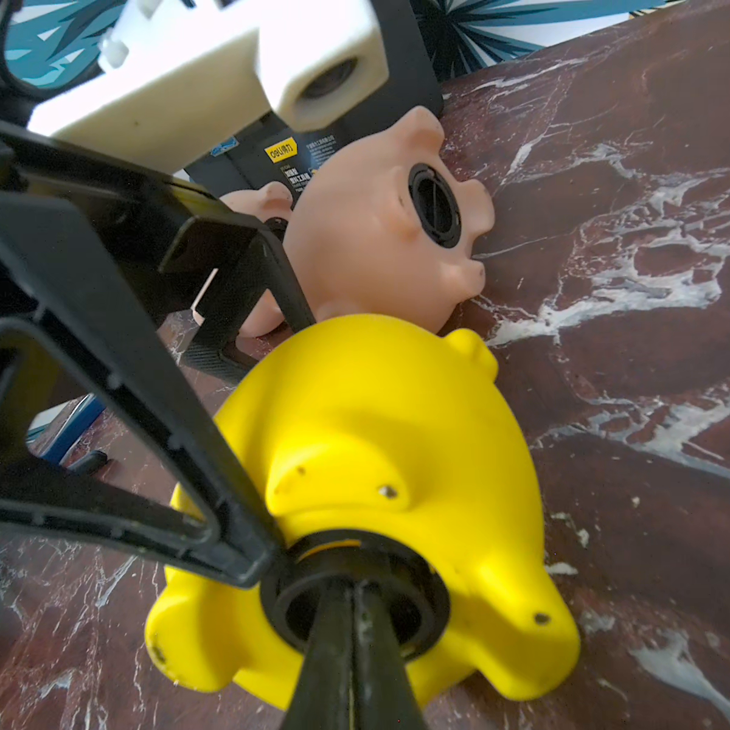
**Looking at the image, how far left or right of the fingertips is the black round plug at column 296, row 609?**
Left by 1.2 centimetres

**Verify: TCP axis passes within 2 centimetres of the yellow piggy bank at column 376, row 429. Reply YES or NO.**
NO

**Up or down from the gripper's aim in the wrist cam: how far to the black round plug at column 296, row 609?**
Down by 0.2 centimetres

**From the wrist camera, does the pink piggy bank at column 376, row 253 show up left or right of the gripper?**
Right

**Would moving the gripper 20 centimetres in its pointing direction leave it still before the pink piggy bank at column 376, row 253? Reply YES or NO.**
NO

**How much reach is still needed along the approach axis to get level with the yellow piggy bank at column 376, row 429?**
About 1.2 centimetres

**In the wrist camera, up or down from the end effector centerline, how far is the pink piggy bank at column 376, row 253?**
Up by 4.4 centimetres

